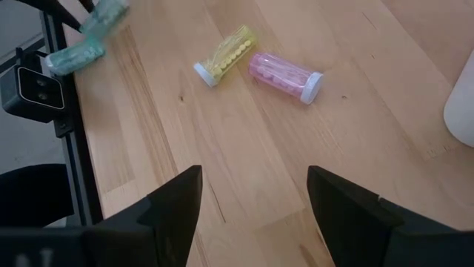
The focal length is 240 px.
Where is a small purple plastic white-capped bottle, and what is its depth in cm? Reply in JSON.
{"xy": [297, 81], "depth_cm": 19.7}
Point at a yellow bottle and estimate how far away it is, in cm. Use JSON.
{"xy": [211, 69], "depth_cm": 22.4}
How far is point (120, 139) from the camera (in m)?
0.258
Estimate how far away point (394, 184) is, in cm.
18.1
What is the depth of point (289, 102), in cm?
21.6
